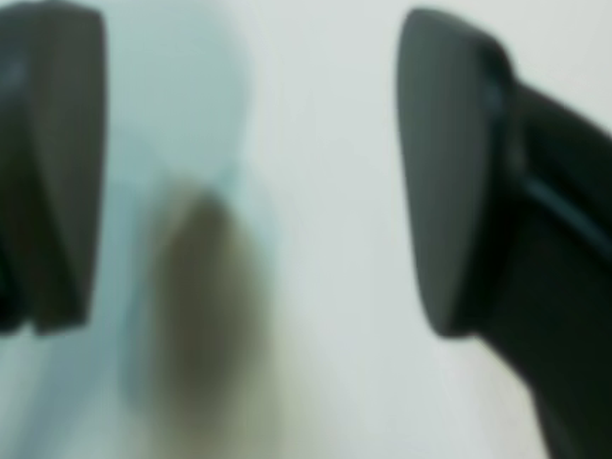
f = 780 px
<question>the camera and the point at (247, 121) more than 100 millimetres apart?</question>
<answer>Yes</answer>
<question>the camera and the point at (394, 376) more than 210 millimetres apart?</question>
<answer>No</answer>
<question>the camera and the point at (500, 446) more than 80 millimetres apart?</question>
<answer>Yes</answer>
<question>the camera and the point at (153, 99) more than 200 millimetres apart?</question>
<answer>No</answer>
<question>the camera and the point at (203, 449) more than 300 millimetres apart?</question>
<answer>No</answer>
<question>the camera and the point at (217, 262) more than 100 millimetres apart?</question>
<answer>Yes</answer>
